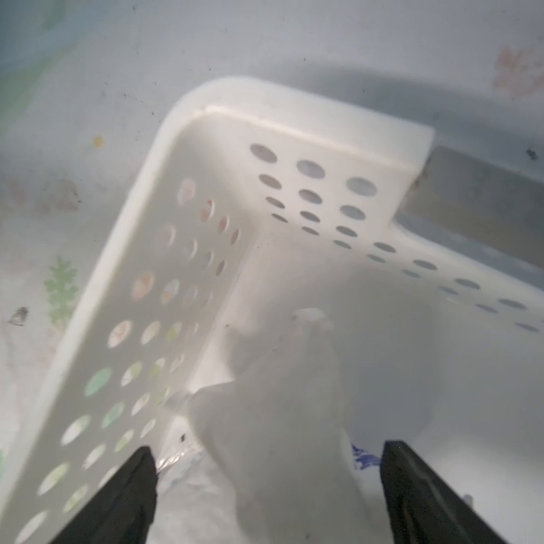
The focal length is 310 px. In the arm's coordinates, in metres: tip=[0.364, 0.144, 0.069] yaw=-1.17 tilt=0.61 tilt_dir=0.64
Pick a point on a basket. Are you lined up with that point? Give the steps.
Basket: at (529, 395)
Going straight down, the gripper lands at: (284, 409)
Error right in the image ≈ 0.106 m
Error up in the image ≈ 0.011 m
Image right, in the arm's axes = (cos(yaw), sin(yaw)) = (cos(-1.17), sin(-1.17)) = (0.390, -0.921)
Image up, in the arm's axes = (-sin(yaw), cos(yaw)) = (0.921, 0.390)
Move = error right · image right + error up · image up = 0.106 · (0.390, -0.921) + 0.011 · (0.921, 0.390) = (0.051, -0.093) m
New position = tip + move = (0.364, 0.144) + (0.051, -0.093) = (0.415, 0.051) m
Length of the move = √(0.051² + (-0.093)²) = 0.106 m
Lined up (within 0.02 m)? 0.106 ≥ 0.02, so no
